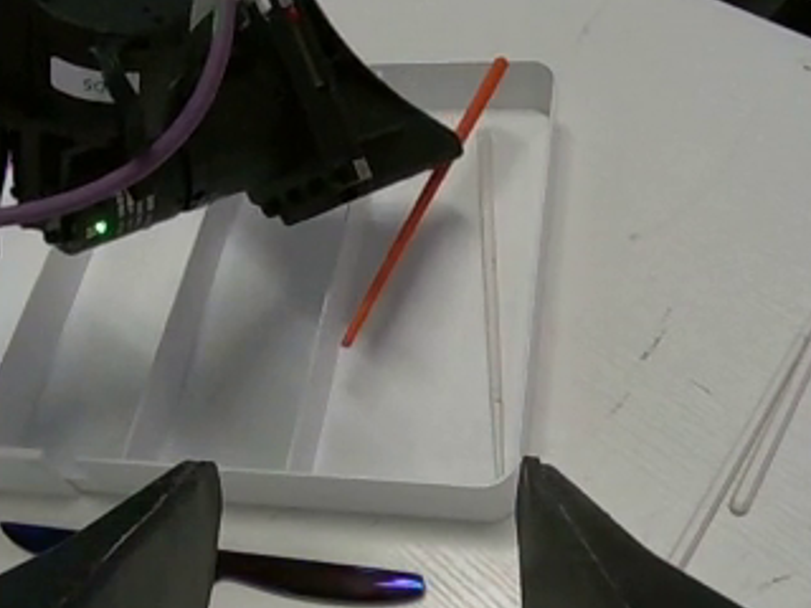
<question>What's the fingertip-to-target distance if the target is the white chopstick seen at [490, 300] (mm)? Return JSON.</question>
<answer>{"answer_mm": 370}</answer>
